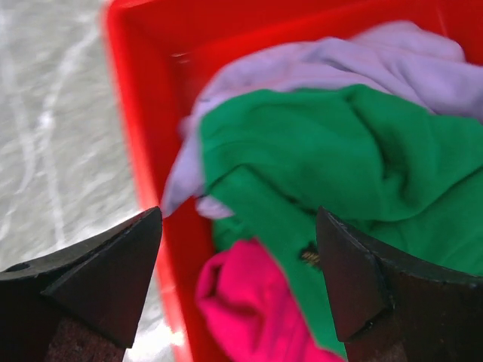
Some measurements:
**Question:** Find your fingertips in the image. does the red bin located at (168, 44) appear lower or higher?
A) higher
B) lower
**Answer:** A)

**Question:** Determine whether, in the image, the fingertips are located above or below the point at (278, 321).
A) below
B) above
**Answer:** B)

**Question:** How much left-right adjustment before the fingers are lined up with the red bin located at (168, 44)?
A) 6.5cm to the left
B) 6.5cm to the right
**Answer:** A)

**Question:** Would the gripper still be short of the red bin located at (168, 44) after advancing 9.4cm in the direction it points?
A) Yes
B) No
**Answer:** A)

